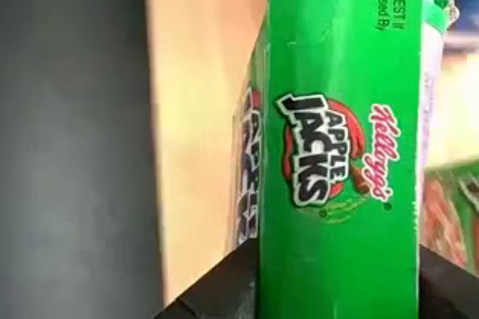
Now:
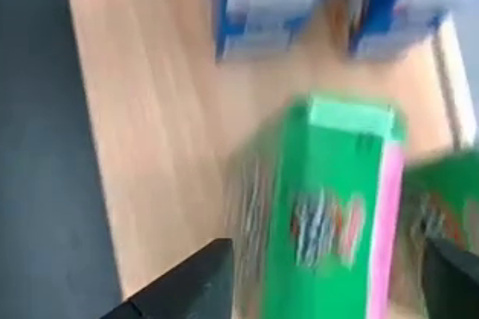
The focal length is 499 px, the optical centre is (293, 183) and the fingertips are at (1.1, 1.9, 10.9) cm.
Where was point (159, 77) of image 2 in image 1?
[229, 52]
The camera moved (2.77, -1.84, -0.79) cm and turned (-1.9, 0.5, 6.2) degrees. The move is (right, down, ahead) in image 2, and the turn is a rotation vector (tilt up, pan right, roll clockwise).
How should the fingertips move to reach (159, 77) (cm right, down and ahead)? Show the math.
Match in image 1: (229, 52)
Lens distortion: small
Corrected for the turn = (229, 52) rotated by (1.9, -0.5, -6.2) degrees = (209, 42)
Disparity in x = 209 - 159 = 50 px
Pixels from centre = 209 - 293 = -84 px
Depth = (focal length × move right - pixels from centre × move ahead) / disparity = (499 × 2.77 - (-84) × (-0.79)) / 50 = (1382.23 - 66.36) / 50 = 1315.87 / 50 = 26.3 cm
Right of the camera = (x - centre x) × depth / focal length = (159 - 293) × 26.3 / 499 = -7.1 cm
Down from the camera = (y - centre y) × depth / focal length = (77 - 183) × 26.3 / 499 = -5.6 cm
Offset = (right, down, depth) - fingertips = (-7.1, -5.6, 26.3) - (1.1, 1.9, 10.9) = (-8.2, -7.5, 15.4) cm
If I closed now, would that point be between the fingertips? no
